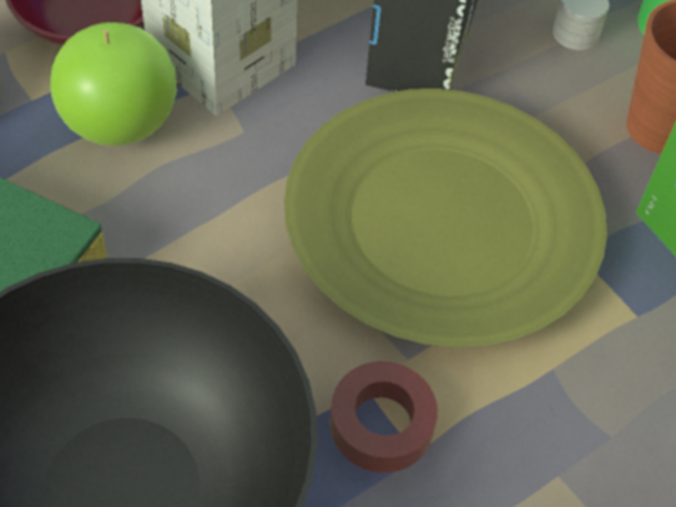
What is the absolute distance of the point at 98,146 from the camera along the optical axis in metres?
0.712

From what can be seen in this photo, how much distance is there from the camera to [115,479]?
0.580 metres

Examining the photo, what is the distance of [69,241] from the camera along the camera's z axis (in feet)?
2.033

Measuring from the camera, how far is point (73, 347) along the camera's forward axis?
59.7cm

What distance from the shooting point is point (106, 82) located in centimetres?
65.7

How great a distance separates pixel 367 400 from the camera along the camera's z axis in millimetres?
618

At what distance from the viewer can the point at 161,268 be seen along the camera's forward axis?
578 mm

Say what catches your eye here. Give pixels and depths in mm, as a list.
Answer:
- plate (444, 218): 689 mm

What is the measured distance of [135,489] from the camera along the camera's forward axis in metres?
0.577

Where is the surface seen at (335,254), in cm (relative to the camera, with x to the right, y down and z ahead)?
(-0.1, 0.0, 66.0)

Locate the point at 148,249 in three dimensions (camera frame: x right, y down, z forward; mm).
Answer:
(-115, -2, 668)
